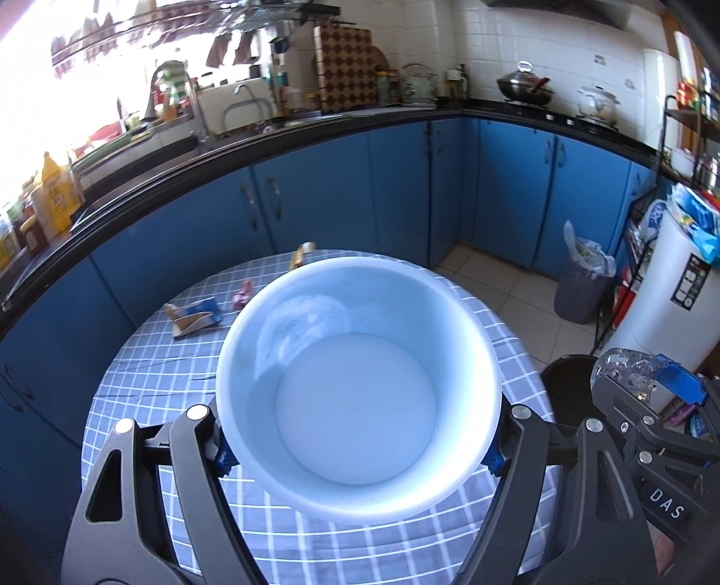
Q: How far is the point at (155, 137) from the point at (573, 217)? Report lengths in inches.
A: I get 68.8 inches.
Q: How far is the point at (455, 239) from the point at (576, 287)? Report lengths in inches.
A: I get 29.3 inches.
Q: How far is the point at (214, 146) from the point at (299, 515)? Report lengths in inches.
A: I get 38.1 inches.
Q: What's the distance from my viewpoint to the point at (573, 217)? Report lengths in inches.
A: The camera is 38.3 inches from the point at (573, 217).
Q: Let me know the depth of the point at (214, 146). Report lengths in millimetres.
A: Its depth is about 736 millimetres.
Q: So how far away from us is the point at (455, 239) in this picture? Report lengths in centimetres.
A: Close to 149.5 centimetres.
